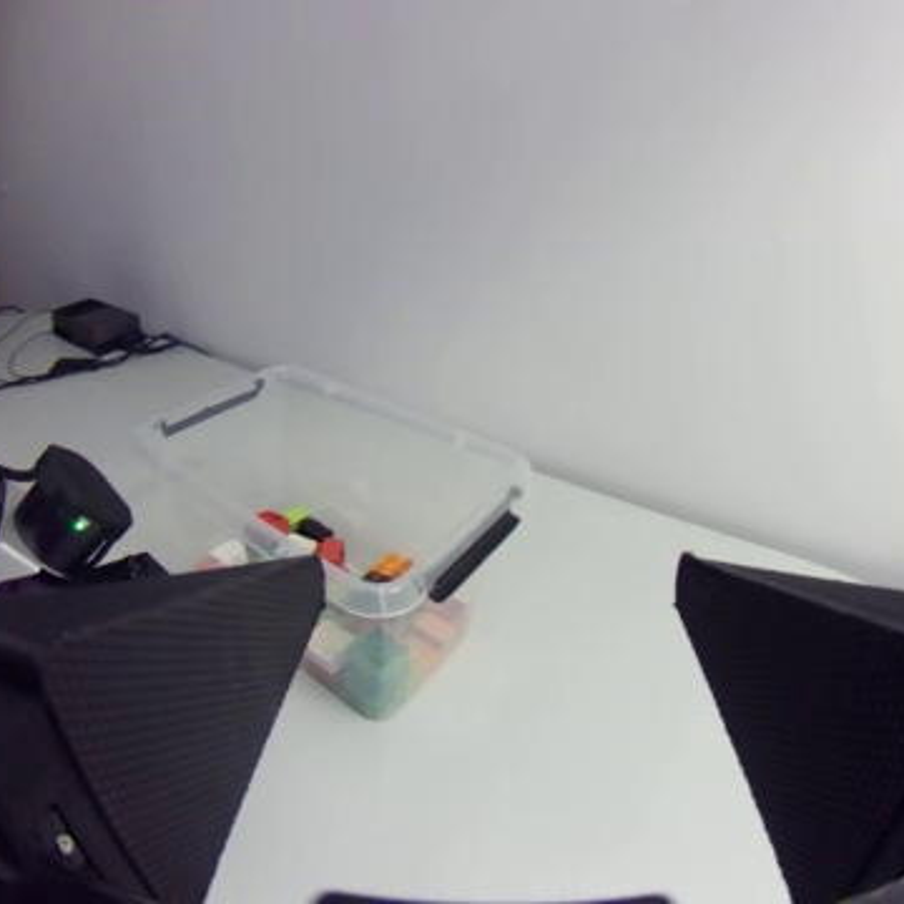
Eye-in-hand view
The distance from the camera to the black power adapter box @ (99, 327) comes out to 88.6 cm.
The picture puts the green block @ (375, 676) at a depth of 35.5 cm.
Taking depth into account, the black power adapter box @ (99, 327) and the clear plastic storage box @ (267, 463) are 69.1 cm apart.
